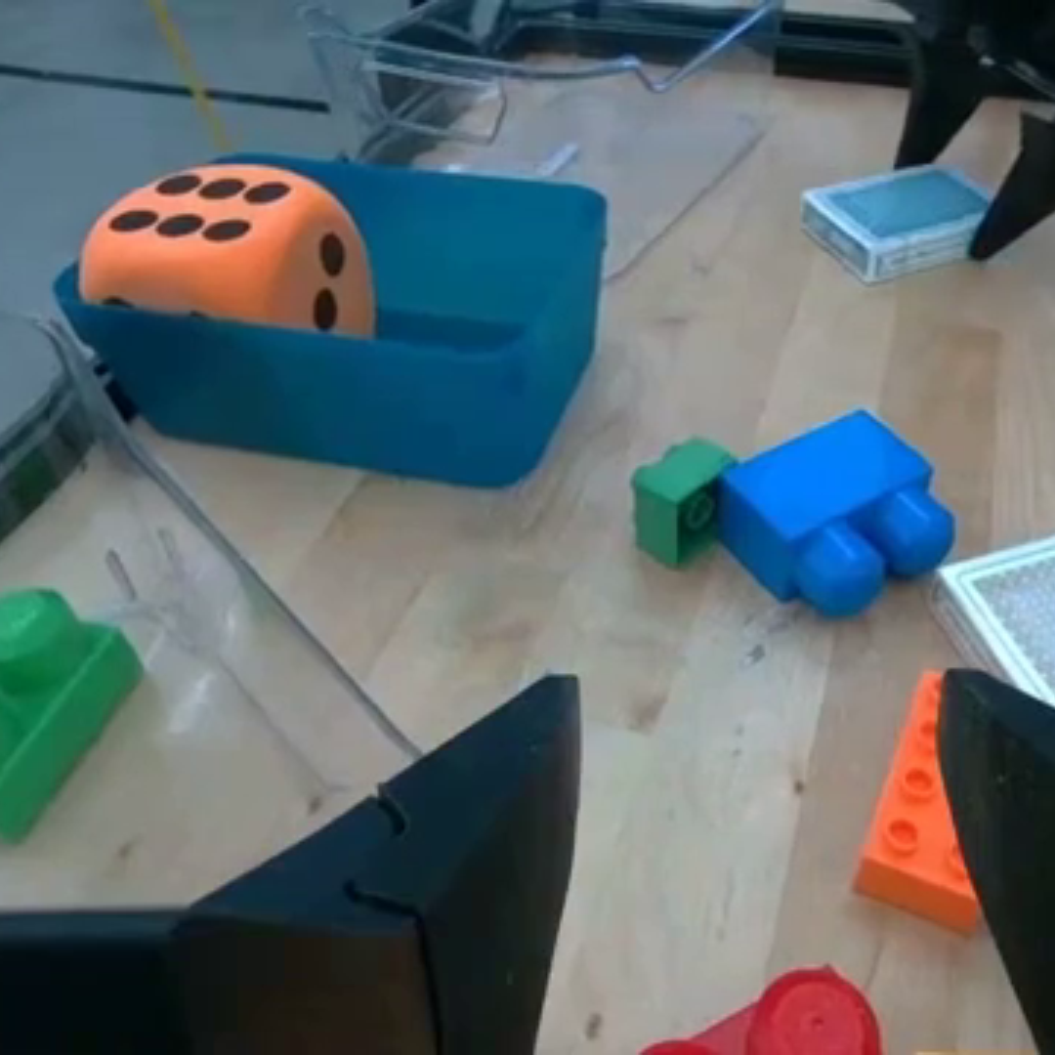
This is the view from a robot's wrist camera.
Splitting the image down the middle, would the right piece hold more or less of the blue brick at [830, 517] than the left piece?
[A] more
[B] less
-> [A] more
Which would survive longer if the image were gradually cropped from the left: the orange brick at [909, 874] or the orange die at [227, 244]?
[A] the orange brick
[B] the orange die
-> [A] the orange brick
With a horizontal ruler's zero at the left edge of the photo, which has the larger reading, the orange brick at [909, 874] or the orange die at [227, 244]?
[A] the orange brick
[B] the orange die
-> [A] the orange brick
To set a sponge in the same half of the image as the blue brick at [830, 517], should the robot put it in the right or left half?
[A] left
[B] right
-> [B] right
